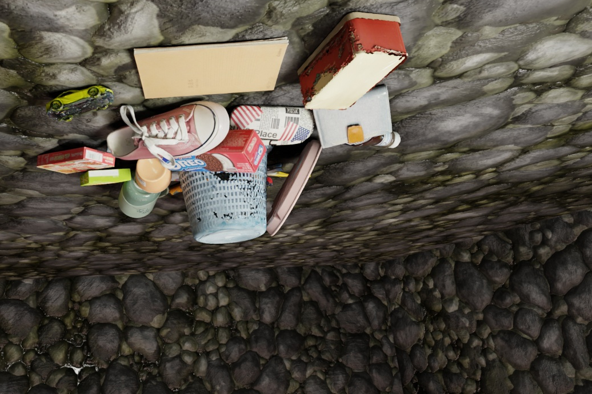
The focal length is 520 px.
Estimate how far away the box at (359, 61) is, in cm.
75.1
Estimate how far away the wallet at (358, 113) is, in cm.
93.5
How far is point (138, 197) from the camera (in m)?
1.14
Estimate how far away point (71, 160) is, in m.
1.02
